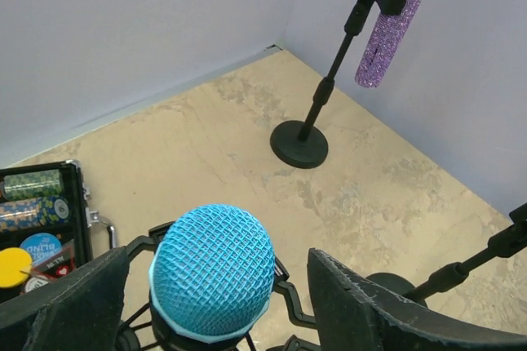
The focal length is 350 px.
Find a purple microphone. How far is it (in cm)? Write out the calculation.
Location: (392, 24)
Endpoints: (372, 33), (397, 46)
Size in pixels = sqrt((397 - 372)^2 + (46 - 33)^2) = 28 px
Actual size ≈ 3.7 cm
Depth = focal length * actual size / size in pixels = 350 * 3.7 / 28 = 46.2 cm
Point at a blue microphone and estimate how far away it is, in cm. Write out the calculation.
Location: (212, 264)
Endpoints: (149, 284), (272, 284)
Size in pixels = 272 - 149 = 123 px
Actual size ≈ 4.4 cm
Depth = focal length * actual size / size in pixels = 350 * 4.4 / 123 = 12.5 cm
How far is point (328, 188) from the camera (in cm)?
61.5
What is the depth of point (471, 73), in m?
0.609
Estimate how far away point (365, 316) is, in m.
0.086
